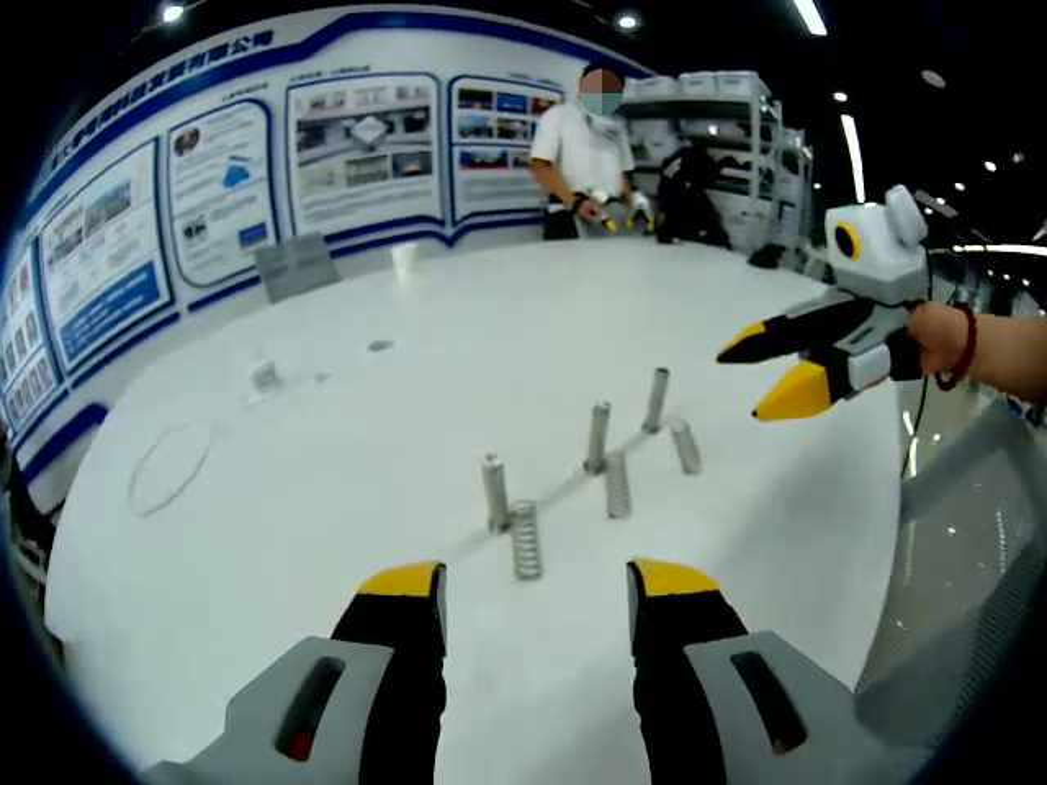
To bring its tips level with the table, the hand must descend 7 centimeters.
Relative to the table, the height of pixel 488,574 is 0 centimeters.
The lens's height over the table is 19 centimeters.
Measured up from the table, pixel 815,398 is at 10 centimeters.
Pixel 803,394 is 10 centimeters above the table.
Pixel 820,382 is 11 centimeters above the table.
